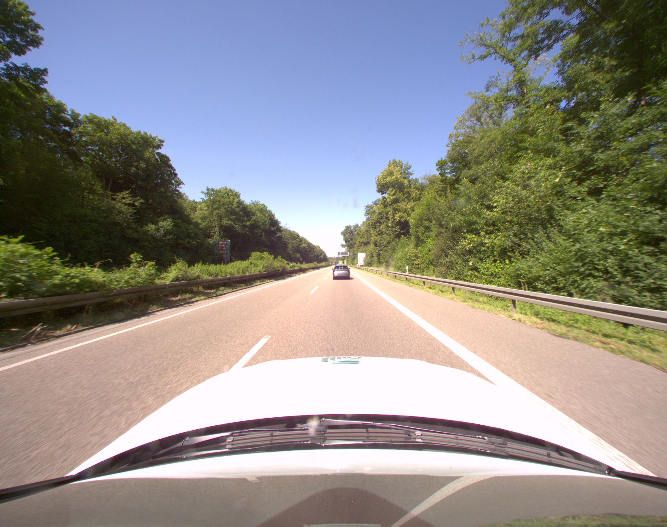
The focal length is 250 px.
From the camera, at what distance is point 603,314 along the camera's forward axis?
4762mm

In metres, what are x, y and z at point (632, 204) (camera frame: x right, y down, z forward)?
(7.82, -1.50, 6.62)

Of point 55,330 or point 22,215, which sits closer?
point 55,330

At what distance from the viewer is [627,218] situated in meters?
6.89

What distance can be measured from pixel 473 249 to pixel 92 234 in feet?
108

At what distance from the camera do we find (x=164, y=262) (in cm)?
3265

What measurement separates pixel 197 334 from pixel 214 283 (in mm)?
8628

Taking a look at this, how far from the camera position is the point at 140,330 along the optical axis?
6.00m

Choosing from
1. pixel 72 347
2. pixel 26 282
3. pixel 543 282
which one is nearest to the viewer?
pixel 72 347

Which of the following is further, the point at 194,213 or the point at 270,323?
the point at 194,213

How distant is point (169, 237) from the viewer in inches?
1369

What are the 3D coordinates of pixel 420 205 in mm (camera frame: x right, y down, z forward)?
(7713, -5211, 23303)

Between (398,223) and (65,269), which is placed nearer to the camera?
(65,269)

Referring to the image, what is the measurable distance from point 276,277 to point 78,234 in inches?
695

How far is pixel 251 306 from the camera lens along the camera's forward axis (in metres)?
9.41

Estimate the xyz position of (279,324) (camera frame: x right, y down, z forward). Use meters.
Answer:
(-1.51, 1.58, 6.45)

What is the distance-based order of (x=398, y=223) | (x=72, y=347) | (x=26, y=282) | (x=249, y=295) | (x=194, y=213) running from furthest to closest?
1. (x=194, y=213)
2. (x=398, y=223)
3. (x=249, y=295)
4. (x=26, y=282)
5. (x=72, y=347)

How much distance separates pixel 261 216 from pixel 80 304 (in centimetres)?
6655

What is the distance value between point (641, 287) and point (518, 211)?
4.51m

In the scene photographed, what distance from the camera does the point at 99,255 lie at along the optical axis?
24.8 meters

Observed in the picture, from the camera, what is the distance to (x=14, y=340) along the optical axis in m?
4.88

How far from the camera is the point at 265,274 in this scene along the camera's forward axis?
22.6 m

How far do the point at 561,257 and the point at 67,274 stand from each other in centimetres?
1408
